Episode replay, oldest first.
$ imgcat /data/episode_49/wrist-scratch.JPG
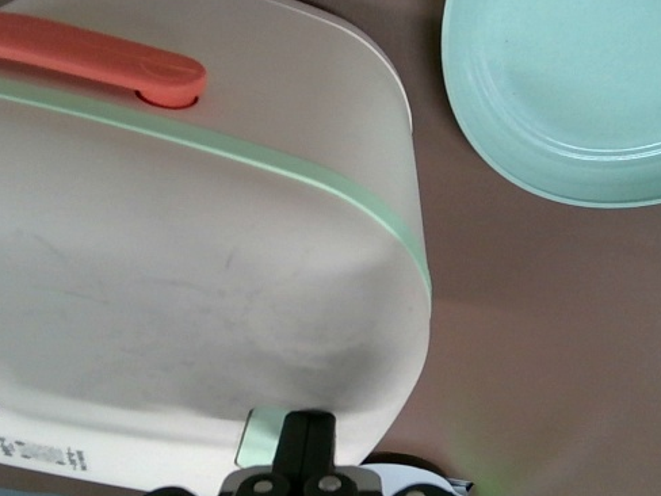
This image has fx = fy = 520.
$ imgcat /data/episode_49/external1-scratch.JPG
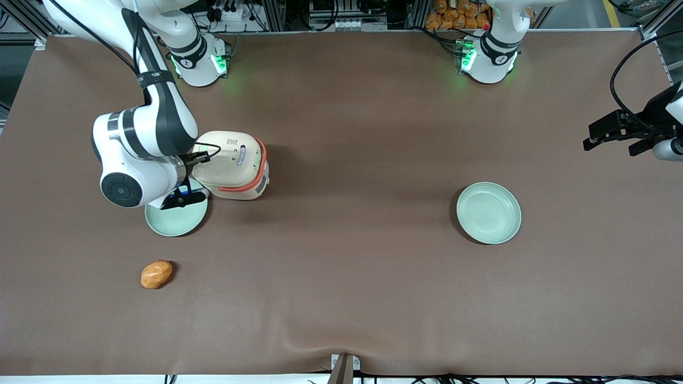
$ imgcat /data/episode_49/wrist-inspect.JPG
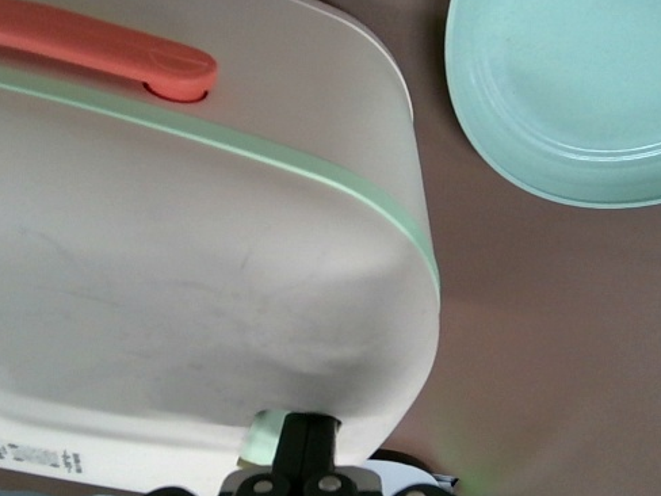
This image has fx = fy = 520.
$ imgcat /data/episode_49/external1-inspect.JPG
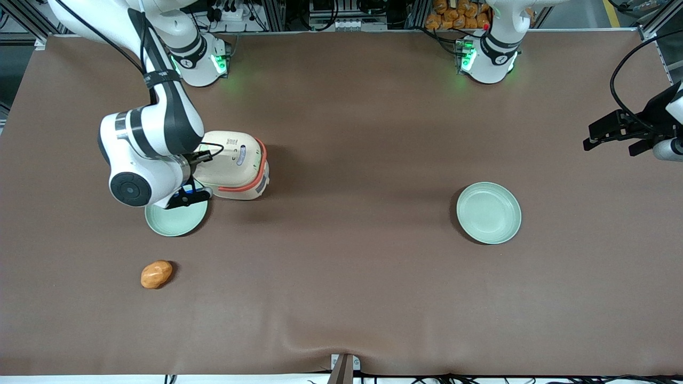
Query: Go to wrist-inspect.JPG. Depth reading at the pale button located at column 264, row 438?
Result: Approx. 0.158m.
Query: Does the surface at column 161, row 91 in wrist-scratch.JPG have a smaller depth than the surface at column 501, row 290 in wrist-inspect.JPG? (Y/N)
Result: Y.
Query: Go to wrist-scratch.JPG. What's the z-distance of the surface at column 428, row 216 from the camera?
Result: Approx. 0.331m.
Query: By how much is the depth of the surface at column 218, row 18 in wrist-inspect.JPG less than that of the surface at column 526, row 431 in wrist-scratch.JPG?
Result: 0.309m.
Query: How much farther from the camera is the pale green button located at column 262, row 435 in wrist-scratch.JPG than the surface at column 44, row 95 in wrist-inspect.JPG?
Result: 0.040m.
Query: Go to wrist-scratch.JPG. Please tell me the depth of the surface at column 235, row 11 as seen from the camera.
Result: Approx. 0.203m.
